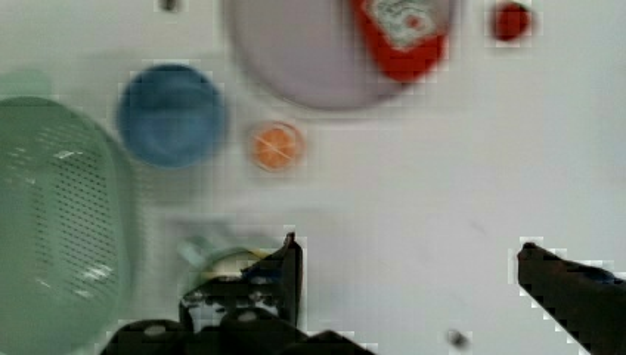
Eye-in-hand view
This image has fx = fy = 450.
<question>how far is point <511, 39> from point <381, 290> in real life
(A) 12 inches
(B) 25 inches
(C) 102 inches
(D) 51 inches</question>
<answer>A</answer>
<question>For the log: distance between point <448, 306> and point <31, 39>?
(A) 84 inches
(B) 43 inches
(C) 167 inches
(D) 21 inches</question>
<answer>D</answer>
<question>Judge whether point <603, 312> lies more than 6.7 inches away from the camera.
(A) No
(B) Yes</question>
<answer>A</answer>
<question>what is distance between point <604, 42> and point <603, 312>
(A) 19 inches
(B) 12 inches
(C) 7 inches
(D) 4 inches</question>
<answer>A</answer>
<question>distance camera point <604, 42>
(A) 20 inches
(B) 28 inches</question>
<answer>A</answer>
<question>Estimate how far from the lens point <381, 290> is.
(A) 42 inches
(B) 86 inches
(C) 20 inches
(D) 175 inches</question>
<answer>C</answer>
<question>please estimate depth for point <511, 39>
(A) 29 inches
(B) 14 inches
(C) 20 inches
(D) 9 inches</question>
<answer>C</answer>
